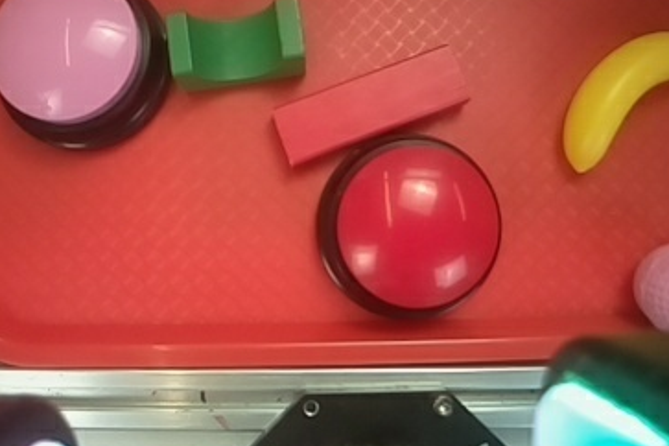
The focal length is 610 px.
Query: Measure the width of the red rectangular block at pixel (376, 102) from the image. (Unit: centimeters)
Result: 3.0 centimeters
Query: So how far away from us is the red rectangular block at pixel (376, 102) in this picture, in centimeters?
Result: 29.8 centimeters
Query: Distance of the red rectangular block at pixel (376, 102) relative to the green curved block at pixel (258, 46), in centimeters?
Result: 6.4 centimeters
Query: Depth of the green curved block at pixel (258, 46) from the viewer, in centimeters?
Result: 29.7 centimeters
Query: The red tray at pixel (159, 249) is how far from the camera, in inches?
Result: 12.0 inches
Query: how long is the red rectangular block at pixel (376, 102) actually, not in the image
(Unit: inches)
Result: 3.7 inches
